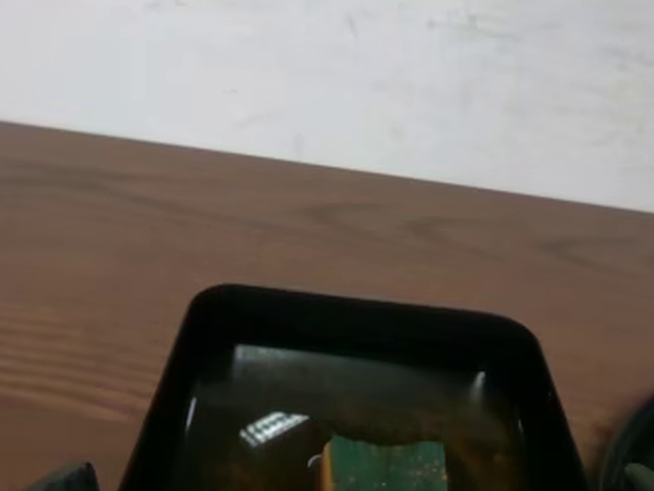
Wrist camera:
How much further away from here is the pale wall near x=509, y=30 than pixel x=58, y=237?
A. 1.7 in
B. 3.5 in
B.
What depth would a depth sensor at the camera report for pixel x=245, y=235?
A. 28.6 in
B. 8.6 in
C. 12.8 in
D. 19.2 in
D.
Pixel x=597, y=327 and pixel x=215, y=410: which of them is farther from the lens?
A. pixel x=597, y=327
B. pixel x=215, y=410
A.
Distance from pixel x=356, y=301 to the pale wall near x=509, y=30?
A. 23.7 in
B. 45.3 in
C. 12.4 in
C.
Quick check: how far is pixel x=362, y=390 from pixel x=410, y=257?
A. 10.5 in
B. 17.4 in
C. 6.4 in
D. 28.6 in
C.
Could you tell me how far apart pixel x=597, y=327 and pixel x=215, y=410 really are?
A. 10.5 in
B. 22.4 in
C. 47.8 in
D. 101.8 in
A.
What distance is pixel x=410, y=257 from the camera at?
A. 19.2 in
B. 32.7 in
A.
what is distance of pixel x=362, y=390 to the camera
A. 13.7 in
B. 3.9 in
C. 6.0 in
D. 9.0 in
A.
